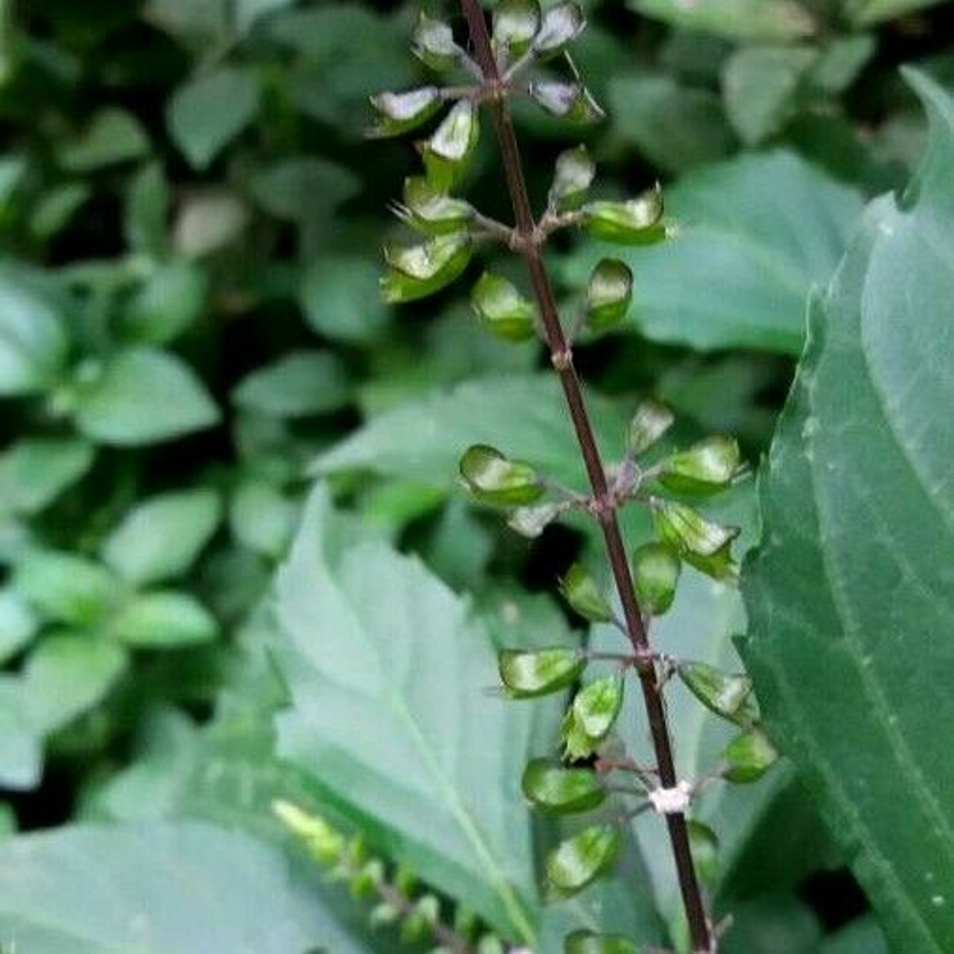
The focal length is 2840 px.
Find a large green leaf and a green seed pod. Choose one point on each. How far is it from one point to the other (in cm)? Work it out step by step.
Large green leaf: pixel (404, 717), depth ~ 37.6 cm
Green seed pod: pixel (425, 266), depth ~ 28.2 cm
Difference across the image ~ 5.3 cm
Depth difference = 37.6 - 28.2 = 9.4 cm
Distance = sqrt(difference across the image**2 + depth difference**2) = sqrt(5.3**2 + 9.4**2) = 10.8 cm
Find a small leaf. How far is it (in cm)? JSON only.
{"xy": [144, 400], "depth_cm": 48.9}
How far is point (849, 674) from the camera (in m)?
0.297
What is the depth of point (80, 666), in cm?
45.5
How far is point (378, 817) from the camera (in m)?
0.366
